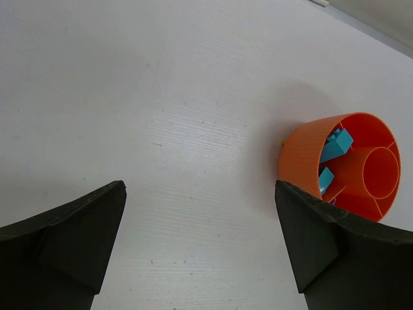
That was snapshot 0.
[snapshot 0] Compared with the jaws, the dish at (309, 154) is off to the right.
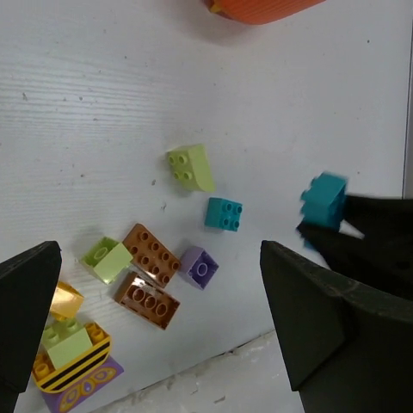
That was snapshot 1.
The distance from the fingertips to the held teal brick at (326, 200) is 15.2 cm.
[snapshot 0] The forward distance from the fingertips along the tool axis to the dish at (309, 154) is 11.7 cm.
